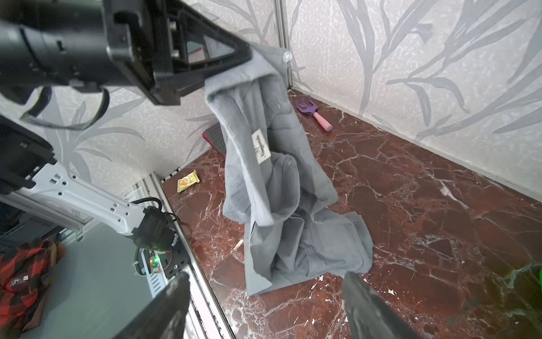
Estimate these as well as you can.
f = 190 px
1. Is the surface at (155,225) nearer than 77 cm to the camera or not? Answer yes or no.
Yes
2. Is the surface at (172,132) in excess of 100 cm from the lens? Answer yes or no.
No
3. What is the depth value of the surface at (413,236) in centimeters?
45.2 cm
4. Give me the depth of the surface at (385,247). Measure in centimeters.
45.3 cm
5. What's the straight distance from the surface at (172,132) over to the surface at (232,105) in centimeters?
66.2 cm
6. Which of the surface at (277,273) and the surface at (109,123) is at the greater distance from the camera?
The surface at (109,123)
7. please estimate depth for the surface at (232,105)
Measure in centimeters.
18.0 cm
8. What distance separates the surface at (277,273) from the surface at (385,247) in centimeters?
26.4 cm
